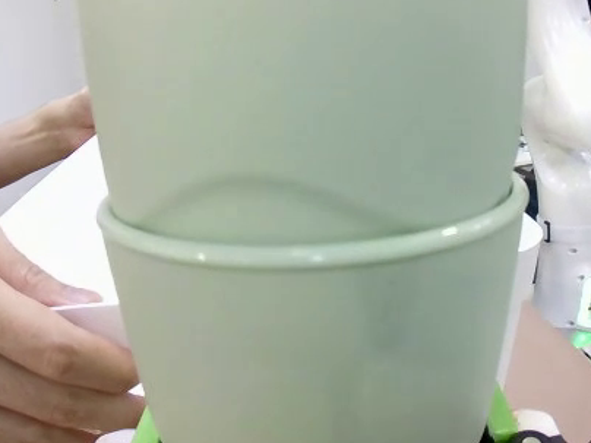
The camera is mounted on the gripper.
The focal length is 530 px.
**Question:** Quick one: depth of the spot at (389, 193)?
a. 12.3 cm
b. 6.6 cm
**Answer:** b.

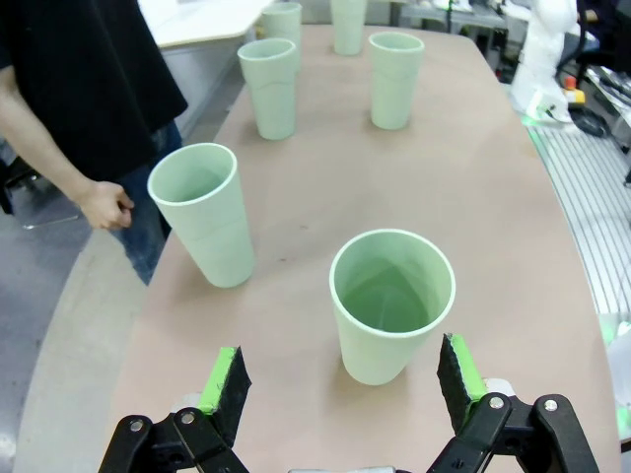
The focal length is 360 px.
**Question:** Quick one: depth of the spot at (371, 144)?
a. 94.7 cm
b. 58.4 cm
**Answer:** b.

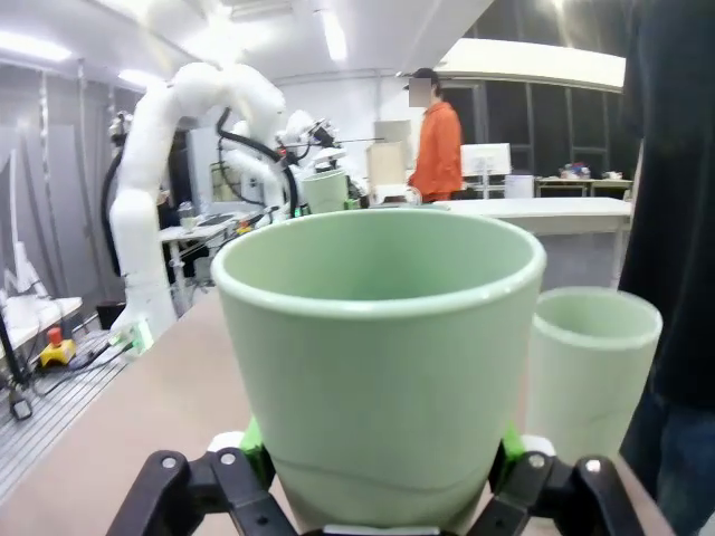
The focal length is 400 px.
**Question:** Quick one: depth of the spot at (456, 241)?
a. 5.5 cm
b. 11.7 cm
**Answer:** b.

